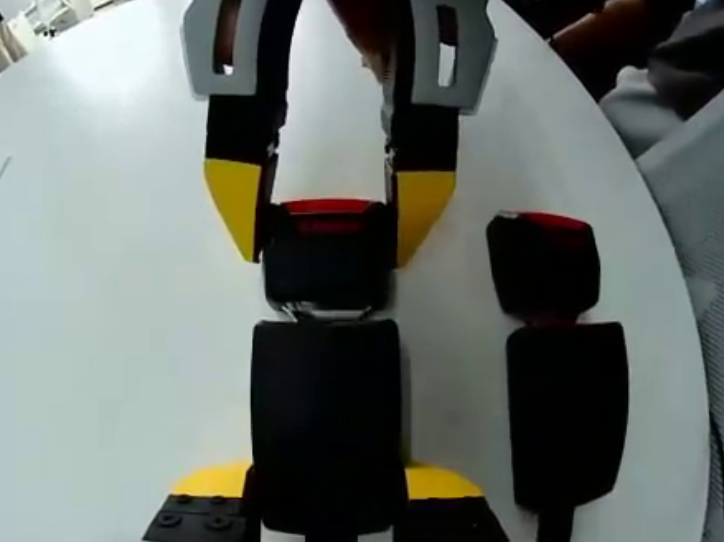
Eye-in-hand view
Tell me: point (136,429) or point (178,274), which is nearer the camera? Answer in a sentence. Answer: Of point (136,429) and point (178,274), the one in front from the camera's view is point (136,429).
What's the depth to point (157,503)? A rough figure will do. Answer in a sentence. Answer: Point (157,503) is at a depth of 10 cm.
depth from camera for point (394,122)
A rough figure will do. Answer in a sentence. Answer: The camera sees point (394,122) at a depth of 11 cm.
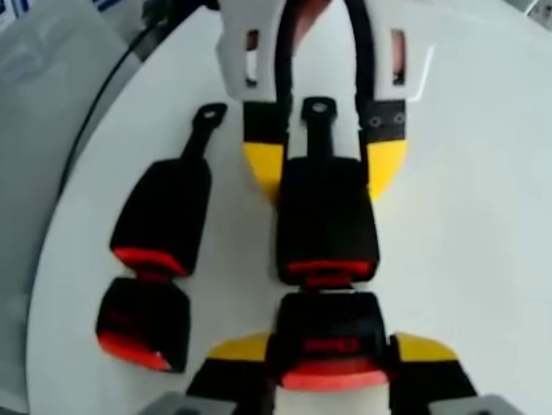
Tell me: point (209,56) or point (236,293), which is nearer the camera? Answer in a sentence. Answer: Of point (209,56) and point (236,293), the one in front from the camera's view is point (236,293).
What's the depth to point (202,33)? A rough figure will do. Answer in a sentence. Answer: Point (202,33) is at a depth of 35 cm.
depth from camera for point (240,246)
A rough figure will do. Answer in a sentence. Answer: The camera sees point (240,246) at a depth of 16 cm.
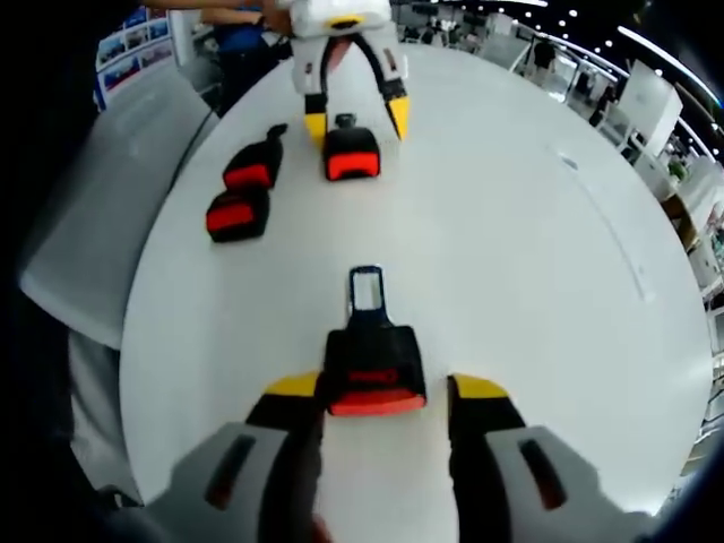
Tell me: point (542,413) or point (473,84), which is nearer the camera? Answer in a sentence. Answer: Of point (542,413) and point (473,84), the one in front from the camera's view is point (542,413).
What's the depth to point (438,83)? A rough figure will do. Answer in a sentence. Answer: Point (438,83) is at a depth of 40 cm.
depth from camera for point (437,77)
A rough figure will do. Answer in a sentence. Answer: The camera sees point (437,77) at a depth of 44 cm.
